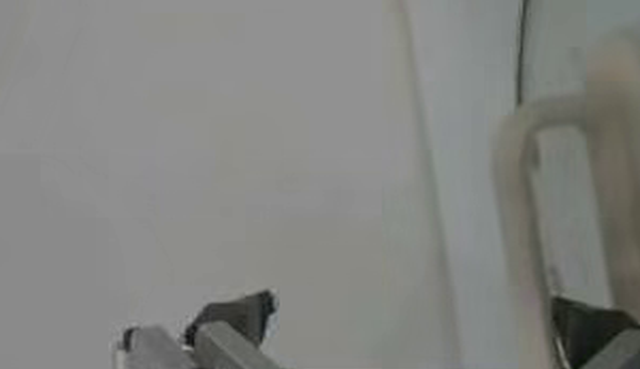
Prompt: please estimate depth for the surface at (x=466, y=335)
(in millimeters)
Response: About 525 mm.

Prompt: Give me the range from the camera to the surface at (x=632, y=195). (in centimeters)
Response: About 26.2 cm.

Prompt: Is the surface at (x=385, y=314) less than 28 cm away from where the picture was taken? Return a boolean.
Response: false

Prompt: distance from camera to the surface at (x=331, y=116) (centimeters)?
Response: About 53.9 cm from the camera.

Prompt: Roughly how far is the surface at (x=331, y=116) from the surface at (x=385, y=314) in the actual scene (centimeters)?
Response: Roughly 15.7 cm.

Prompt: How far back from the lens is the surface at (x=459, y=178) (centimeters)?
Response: Estimated at 47.2 cm.

